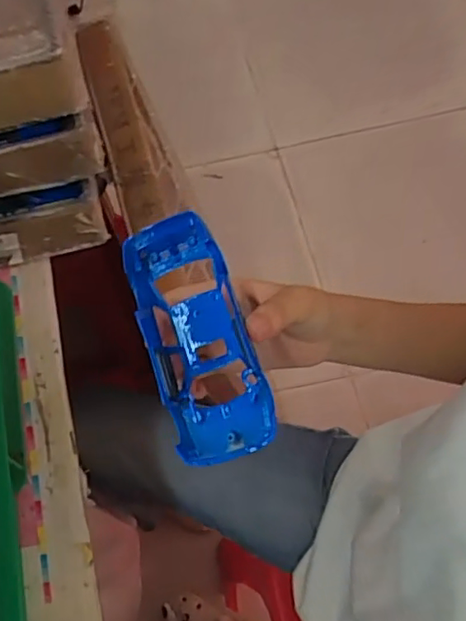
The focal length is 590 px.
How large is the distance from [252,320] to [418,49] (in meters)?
1.666

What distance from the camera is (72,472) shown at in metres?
0.434

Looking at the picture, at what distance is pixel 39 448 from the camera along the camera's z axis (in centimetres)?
44.3

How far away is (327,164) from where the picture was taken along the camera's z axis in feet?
5.109

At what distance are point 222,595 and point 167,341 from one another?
0.891 metres

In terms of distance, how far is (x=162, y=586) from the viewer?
1.028 meters

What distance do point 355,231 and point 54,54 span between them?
3.791 feet

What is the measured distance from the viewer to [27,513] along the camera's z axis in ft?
1.372

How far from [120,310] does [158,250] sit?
0.699m

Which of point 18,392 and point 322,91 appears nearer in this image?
point 18,392

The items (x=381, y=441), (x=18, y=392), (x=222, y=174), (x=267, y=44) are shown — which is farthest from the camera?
(x=267, y=44)

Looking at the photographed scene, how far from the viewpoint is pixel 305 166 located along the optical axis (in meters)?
1.557

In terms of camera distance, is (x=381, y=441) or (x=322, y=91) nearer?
(x=381, y=441)

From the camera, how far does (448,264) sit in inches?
57.26

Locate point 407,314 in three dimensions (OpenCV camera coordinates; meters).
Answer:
(0.121, 0.005, 0.436)

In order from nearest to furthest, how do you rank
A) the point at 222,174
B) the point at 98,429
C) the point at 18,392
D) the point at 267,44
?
the point at 18,392
the point at 98,429
the point at 222,174
the point at 267,44

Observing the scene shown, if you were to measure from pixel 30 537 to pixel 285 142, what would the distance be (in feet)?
4.346

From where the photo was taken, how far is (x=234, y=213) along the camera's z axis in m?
1.471

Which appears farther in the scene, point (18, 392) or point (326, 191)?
point (326, 191)

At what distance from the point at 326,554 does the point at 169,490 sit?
197 millimetres

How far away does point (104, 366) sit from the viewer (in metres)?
1.023

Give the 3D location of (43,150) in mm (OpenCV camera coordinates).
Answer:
(-144, -120, 446)

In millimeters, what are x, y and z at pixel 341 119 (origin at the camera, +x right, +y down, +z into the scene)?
(267, -477, 1611)
